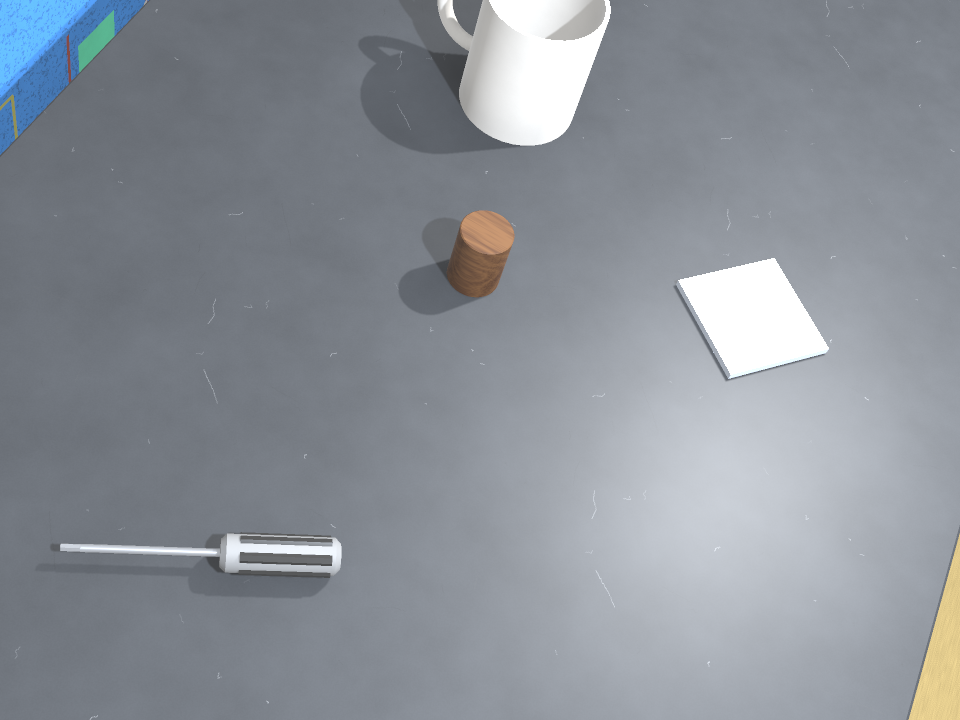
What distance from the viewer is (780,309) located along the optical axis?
911 millimetres

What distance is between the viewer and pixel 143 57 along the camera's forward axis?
0.926 m

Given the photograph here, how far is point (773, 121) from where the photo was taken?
1.013m

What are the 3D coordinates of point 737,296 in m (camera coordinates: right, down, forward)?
(0.166, -0.041, 0.910)

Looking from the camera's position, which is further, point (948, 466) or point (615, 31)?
point (615, 31)

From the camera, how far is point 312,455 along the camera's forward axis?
2.591 feet

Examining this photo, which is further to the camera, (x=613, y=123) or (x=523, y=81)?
(x=613, y=123)

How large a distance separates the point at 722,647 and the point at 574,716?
0.097 m

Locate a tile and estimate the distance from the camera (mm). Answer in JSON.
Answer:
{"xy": [751, 317], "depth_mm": 902}

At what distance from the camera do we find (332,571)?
739 mm

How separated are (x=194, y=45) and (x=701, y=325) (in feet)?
1.256

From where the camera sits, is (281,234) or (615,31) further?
(615,31)

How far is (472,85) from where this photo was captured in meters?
0.935

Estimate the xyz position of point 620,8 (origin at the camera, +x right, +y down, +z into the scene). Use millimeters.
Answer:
(104, -260, 1046)

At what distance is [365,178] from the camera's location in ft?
2.978

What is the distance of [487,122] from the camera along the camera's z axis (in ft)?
3.090

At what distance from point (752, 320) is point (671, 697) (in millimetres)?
263

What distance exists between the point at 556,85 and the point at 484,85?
49mm
